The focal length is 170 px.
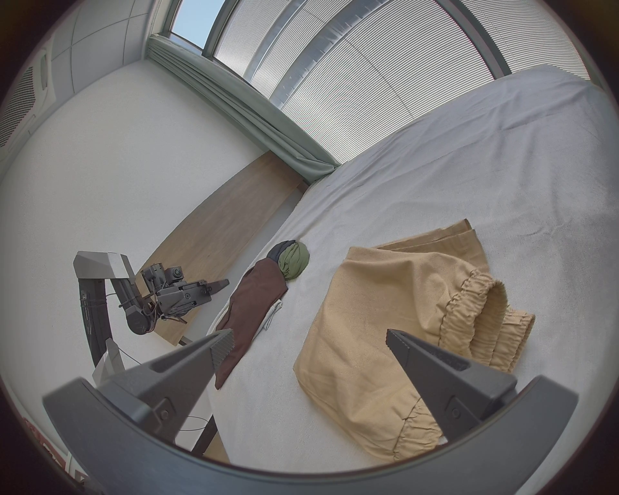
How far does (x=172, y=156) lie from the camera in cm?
84.6

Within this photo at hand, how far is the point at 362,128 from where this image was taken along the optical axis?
37.54 inches

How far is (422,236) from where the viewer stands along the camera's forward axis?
19.7cm

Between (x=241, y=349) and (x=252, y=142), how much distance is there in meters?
1.458

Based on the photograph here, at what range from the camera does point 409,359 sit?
0.063 metres

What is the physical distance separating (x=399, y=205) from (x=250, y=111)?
1.315 metres

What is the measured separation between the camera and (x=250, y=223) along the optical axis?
105.5 centimetres

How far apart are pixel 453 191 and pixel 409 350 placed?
30.3cm

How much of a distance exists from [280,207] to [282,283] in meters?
0.850

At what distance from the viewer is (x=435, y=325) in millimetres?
111

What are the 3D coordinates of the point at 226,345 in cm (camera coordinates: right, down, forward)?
(-4.7, 5.5, 8.1)

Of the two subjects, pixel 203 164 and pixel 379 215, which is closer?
pixel 379 215

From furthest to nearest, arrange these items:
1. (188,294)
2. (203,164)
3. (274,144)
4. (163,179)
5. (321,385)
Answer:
(274,144) → (203,164) → (163,179) → (188,294) → (321,385)

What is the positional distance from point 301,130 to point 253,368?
1338mm

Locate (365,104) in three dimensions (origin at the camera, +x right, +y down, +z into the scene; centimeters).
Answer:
(36.0, -91.7, 82.9)

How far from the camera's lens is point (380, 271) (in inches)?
8.22

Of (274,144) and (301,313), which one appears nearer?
(301,313)

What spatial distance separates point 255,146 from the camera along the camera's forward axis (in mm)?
1227

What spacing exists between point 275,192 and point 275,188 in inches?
1.67

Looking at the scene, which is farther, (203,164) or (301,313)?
(203,164)

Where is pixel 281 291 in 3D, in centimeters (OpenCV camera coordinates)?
(-7.6, 12.1, 45.3)

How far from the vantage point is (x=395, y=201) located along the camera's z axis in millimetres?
347

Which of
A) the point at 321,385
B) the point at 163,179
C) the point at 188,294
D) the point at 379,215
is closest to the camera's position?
the point at 321,385
